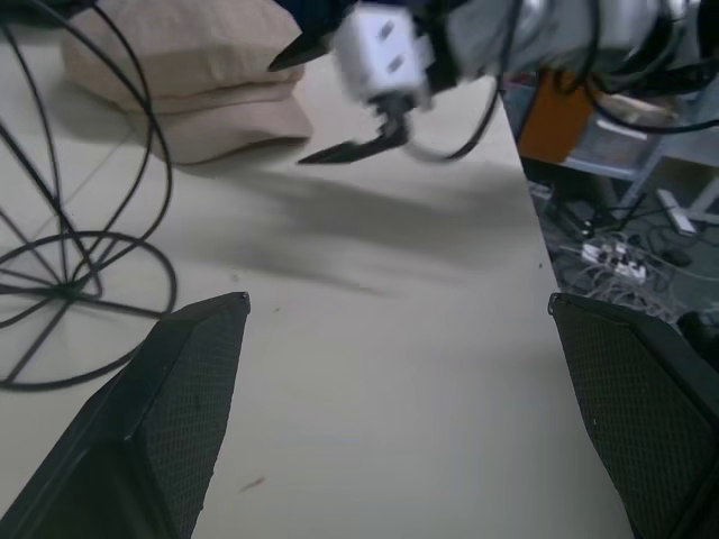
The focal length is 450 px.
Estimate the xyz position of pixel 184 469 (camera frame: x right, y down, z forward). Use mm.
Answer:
(-26, 30, 66)

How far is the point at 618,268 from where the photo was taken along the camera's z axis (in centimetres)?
131.3

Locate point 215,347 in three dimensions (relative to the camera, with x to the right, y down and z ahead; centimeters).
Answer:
(-2.6, 1.4, 8.1)

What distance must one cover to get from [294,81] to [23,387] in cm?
37.2

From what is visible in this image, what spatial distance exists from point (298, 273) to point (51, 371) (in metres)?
0.17

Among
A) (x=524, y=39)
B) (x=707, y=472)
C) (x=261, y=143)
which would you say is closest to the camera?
(x=707, y=472)

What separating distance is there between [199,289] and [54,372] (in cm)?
9.8

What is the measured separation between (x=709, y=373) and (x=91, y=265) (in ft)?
1.11

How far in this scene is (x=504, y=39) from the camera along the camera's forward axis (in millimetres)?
285

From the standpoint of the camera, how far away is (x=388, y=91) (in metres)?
0.27

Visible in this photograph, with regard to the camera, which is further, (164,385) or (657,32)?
(657,32)

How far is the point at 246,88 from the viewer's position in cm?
43.5

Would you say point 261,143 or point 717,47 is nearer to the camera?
point 717,47

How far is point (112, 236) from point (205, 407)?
0.30 m

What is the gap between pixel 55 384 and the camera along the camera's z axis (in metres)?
0.25

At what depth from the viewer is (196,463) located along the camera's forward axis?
0.07 metres

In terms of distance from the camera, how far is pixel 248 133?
41.7 cm

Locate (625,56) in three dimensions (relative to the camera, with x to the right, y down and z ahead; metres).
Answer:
(0.194, -0.157, 0.319)

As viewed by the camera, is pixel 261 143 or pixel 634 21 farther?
pixel 261 143

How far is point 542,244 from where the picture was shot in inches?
15.57

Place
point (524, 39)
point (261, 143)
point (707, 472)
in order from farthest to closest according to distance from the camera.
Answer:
point (261, 143)
point (524, 39)
point (707, 472)

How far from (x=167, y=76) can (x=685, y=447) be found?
44.3 centimetres

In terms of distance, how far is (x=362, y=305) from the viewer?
0.32 m
